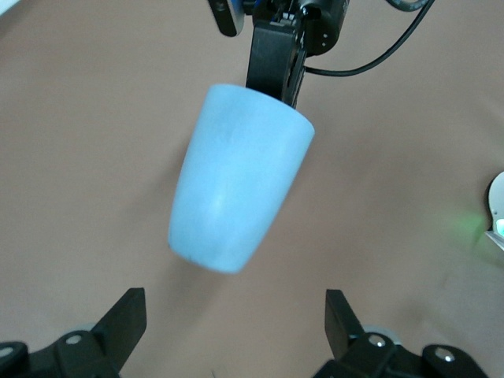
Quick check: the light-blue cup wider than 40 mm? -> Yep.
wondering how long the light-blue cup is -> 123 mm.
